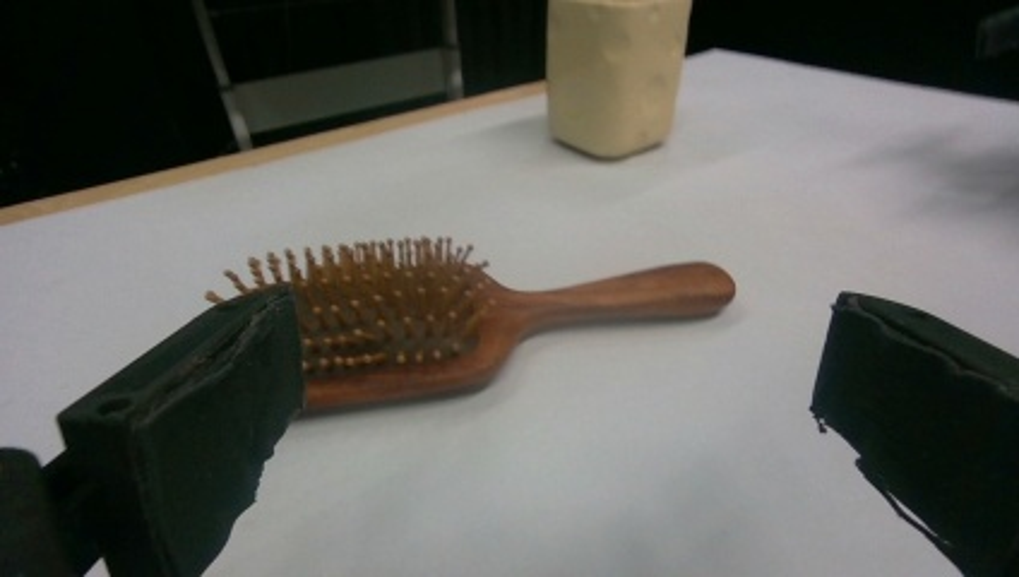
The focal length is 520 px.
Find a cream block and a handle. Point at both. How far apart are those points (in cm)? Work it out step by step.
Cream block: pixel (616, 39), depth ≈ 35.0 cm
Handle: pixel (676, 292), depth ≈ 23.8 cm
Offset in the image plane ≈ 16.9 cm
Depth offset = 35.0 - 23.8 = 11.2 cm
Total distance = sqrt(offset in the image plane^2 + depth offset^2) = sqrt(16.9^2 + 11.2^2) = 20.3 cm
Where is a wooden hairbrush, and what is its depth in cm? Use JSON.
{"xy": [414, 325], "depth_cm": 20.7}
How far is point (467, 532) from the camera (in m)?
0.167
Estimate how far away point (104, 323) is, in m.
0.260
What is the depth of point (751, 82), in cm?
56.8
